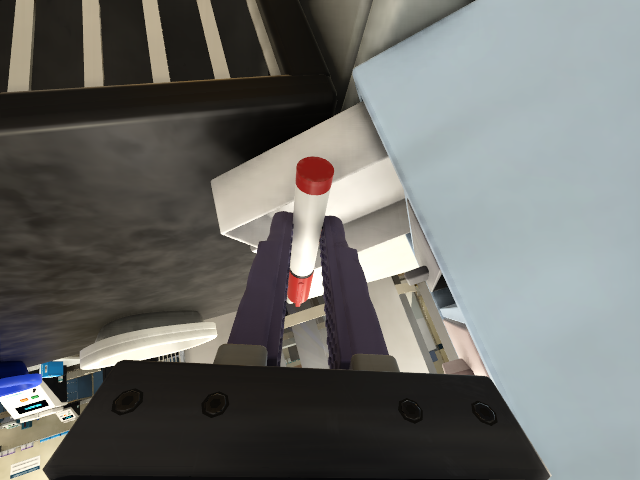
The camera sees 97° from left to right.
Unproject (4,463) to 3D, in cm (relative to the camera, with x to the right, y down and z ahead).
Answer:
(-766.9, 543.3, 692.8)

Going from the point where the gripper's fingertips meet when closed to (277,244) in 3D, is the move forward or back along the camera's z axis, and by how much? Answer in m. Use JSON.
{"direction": "back", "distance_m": 0.042}

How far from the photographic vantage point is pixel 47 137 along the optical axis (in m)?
0.169

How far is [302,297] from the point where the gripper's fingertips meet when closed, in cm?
7.4

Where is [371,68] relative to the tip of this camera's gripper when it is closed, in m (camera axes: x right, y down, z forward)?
(0.038, -0.094, 0.001)

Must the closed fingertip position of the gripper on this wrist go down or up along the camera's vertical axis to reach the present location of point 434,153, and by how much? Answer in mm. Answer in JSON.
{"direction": "up", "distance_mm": 36}

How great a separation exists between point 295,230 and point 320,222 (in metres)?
0.016

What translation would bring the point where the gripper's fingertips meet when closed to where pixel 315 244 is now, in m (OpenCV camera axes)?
(0.005, 0.010, -0.002)

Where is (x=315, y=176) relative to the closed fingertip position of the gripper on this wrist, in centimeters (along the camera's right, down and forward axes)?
(0.6, -2.0, -4.3)

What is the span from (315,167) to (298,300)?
0.120 meters

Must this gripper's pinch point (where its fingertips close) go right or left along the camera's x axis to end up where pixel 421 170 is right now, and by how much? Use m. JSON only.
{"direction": "right", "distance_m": 0.059}

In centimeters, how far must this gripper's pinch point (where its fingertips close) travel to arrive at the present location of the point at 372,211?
20.7

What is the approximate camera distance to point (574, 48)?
0.440ft

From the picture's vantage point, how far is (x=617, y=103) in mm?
123

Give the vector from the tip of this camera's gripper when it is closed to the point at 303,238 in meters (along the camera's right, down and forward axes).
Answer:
(-0.001, 0.007, -0.010)

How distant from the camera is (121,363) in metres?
0.057

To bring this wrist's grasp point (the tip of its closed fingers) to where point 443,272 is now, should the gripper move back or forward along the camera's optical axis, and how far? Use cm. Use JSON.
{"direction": "back", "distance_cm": 3.4}

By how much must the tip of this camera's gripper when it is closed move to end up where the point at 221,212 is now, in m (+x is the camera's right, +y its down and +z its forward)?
(-0.062, -0.012, 0.034)

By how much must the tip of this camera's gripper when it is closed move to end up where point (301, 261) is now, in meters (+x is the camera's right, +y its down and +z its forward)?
(-0.004, 0.021, 0.009)

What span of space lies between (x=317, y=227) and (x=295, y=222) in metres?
0.012
